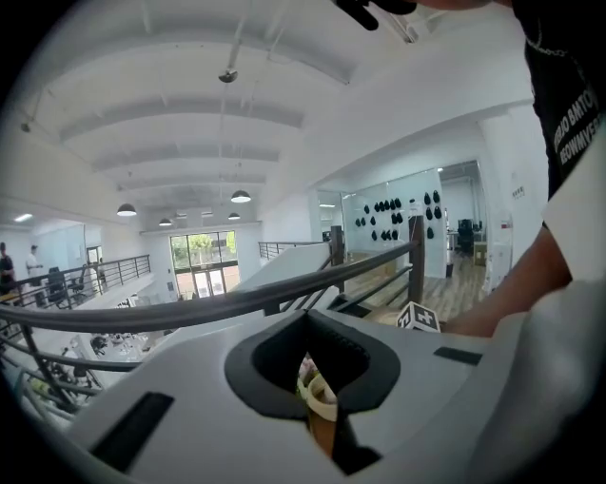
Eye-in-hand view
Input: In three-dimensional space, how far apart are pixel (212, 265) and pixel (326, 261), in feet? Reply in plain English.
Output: Approximately 18.4 ft.
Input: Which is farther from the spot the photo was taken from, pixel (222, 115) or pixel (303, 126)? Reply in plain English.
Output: The more distant is pixel (303, 126).
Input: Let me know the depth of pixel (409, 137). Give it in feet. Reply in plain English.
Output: Pixel (409, 137) sits about 3.9 ft away.
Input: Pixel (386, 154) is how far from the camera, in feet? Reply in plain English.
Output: Approximately 5.7 ft.
